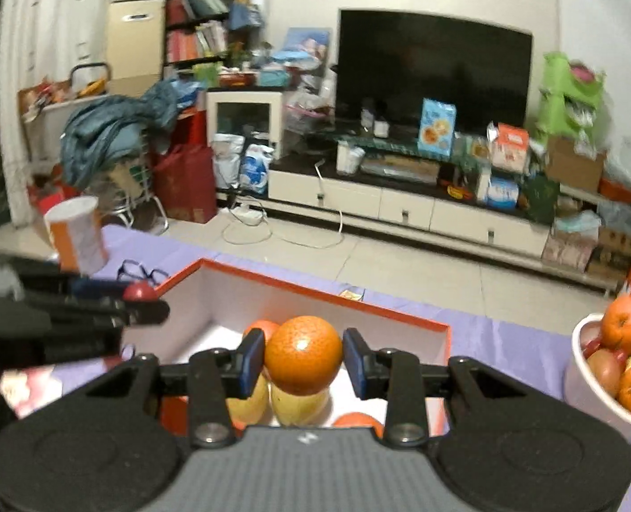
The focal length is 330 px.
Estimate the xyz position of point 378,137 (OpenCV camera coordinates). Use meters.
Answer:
(0.307, -0.576, 1.527)

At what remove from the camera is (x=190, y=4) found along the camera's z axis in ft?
5.359

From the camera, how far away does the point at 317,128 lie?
162.0cm

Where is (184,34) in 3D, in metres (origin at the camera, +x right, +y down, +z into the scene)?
(-0.904, -1.535, 1.789)

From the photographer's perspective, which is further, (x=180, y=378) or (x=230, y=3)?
(x=230, y=3)

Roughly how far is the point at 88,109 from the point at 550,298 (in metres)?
2.270

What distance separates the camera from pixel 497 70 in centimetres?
124.4

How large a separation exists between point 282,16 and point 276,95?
32.94 inches

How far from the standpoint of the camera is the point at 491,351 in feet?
1.304

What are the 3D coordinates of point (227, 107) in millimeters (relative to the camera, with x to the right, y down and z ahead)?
(-500, -850, 1725)

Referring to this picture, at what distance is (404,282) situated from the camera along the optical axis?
1294 millimetres

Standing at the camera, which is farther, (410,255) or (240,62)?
(240,62)

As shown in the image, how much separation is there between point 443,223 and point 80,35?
2480 mm

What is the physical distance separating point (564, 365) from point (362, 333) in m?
0.324

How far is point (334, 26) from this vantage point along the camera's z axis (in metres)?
1.732

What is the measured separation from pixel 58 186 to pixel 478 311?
6.537 ft

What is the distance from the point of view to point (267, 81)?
5.117 ft

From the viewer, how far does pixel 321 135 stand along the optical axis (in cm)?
157.0

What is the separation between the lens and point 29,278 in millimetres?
149

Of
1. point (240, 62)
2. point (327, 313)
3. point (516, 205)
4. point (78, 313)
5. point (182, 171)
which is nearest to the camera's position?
point (78, 313)

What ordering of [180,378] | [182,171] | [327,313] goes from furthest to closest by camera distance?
[182,171] → [327,313] → [180,378]

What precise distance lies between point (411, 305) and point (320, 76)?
176.3cm

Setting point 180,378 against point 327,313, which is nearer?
point 180,378
